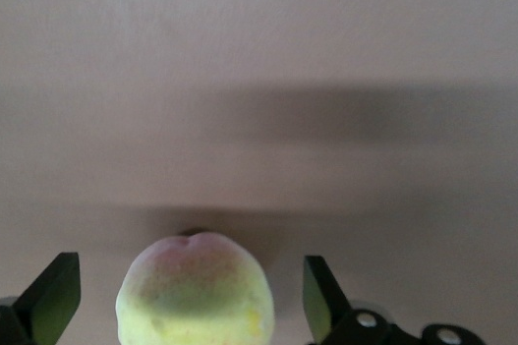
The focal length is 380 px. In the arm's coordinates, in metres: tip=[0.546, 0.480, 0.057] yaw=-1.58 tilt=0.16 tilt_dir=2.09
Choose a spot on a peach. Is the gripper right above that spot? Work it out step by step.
Peach: at (194, 300)
Going straight down, the gripper lands at: (203, 239)
Error right in the picture ≈ 0.000 m
Error up in the picture ≈ -0.018 m
Picture right, in the arm's axes = (cos(yaw), sin(yaw)) = (cos(-1.58), sin(-1.58)) = (-0.009, -1.000)
Picture up, in the arm's axes = (-sin(yaw), cos(yaw)) = (1.000, -0.009)
Move = error right × picture right + error up × picture up = 0.000 × (-0.009, -1.000) + (-0.018) × (1.000, -0.009) = (-0.018, 0.000) m
New position = tip + move = (0.546, 0.480) + (-0.018, 0.000) = (0.528, 0.480) m
Distance to move = √((-0.018)² + 0.000²) = 0.018 m
Lined up (within 0.02 m)? 0.018 < 0.02, so yes
